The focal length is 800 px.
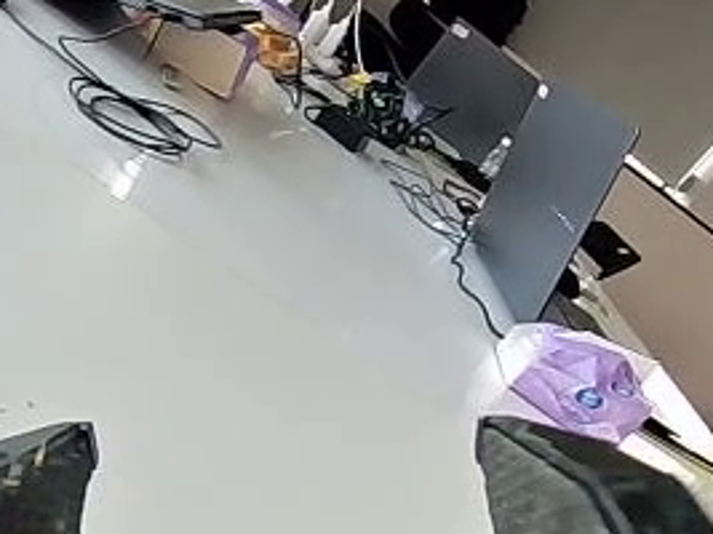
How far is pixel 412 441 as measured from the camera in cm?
49.9

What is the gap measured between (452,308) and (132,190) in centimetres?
40.2

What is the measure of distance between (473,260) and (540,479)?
0.988 metres

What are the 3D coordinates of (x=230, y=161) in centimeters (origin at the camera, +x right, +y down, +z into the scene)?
(-11.5, -9.4, 74.6)

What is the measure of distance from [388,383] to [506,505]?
0.464 meters

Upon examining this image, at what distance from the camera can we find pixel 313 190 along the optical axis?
85.7cm

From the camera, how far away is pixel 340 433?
44.5cm

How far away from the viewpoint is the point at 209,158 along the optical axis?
710mm

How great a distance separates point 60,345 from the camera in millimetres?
338

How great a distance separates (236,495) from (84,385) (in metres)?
0.080

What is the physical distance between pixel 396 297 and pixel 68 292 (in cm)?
39.8

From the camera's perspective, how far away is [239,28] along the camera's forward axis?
94.5 centimetres

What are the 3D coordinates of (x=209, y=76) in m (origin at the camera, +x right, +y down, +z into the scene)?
(-0.159, -0.202, 0.896)

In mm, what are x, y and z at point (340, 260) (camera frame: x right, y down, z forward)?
(-15, -5, 720)

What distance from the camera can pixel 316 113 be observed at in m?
1.182

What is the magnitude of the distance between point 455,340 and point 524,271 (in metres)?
0.244

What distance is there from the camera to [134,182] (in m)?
0.554

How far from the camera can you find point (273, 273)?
58.7cm
